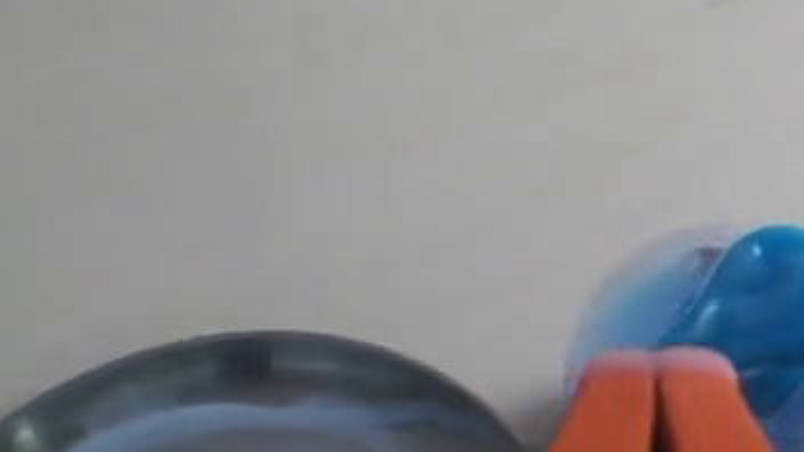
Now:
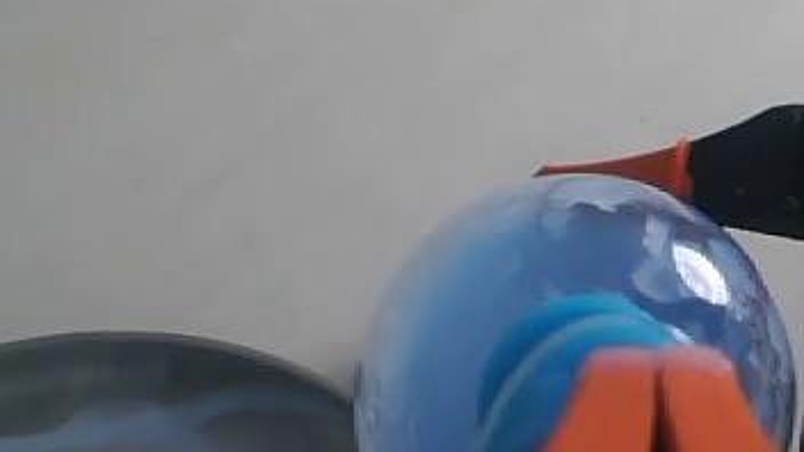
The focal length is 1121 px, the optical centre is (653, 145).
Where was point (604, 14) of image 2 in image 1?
[734, 185]
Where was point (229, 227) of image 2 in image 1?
[435, 286]
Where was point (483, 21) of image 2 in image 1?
[642, 173]
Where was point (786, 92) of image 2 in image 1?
out of view
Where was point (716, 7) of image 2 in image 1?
out of view
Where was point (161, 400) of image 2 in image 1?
[366, 402]
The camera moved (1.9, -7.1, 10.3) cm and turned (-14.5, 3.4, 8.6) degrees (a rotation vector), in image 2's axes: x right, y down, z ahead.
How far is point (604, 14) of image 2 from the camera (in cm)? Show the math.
Match in image 1: (734, 185)
Lens distortion: small
Without the rotation = (734, 185) rotated by (14.5, -3.4, -8.6) degrees = (652, -109)
Parallax in y = -109 - 14 = -123 px
Pixels from centre = -109 - 145 = -254 px
Depth = (focal length × move down - pixels from centre × move ahead) / parallax = (1121 × (-7.1) - (-254) × 10.3) / (-123) = (-7959.1 - (-2616.2)) / (-123) = -5342.9 / (-123) = 43.4 cm
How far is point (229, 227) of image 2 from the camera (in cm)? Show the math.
Match in image 1: (435, 286)
Lens distortion: small
Without the rotation = (435, 286) rotated by (14.5, -3.4, -8.6) degrees = (368, 38)
Parallax in y = 38 - 227 = -189 px
Pixels from centre = 38 - 145 = -107 px
Depth = (focal length × move down - pixels from centre × move ahead) / parallax = (1121 × (-7.1) - (-107) × 10.3) / (-189) = (-7959.1 - (-1102.1)) / (-189) = -6857 / (-189) = 36.3 cm
